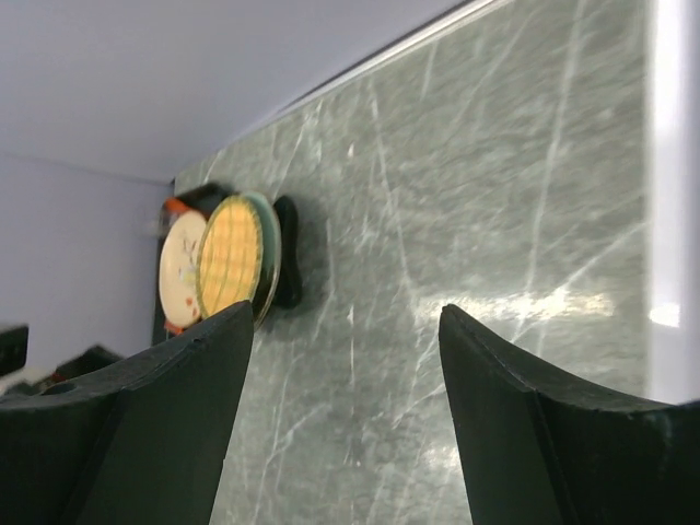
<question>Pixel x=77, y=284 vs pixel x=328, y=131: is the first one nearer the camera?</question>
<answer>no</answer>
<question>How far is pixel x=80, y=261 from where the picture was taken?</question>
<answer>0.78 meters</answer>
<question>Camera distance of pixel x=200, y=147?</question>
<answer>0.75 meters</answer>
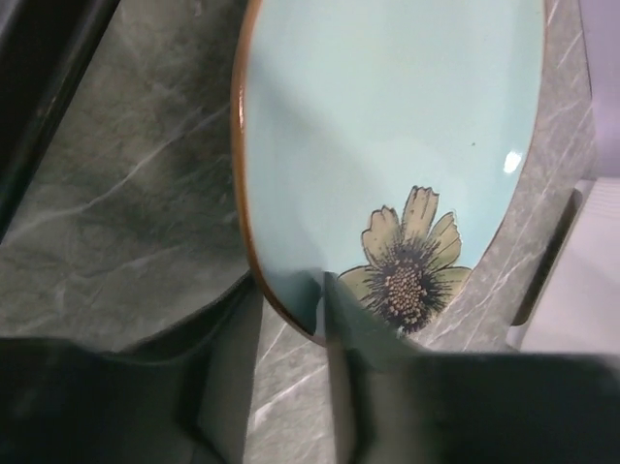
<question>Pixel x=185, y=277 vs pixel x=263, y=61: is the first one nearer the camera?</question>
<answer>no</answer>
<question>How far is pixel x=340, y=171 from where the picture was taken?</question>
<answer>0.15 meters</answer>
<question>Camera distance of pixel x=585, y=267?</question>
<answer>0.53 meters</answer>
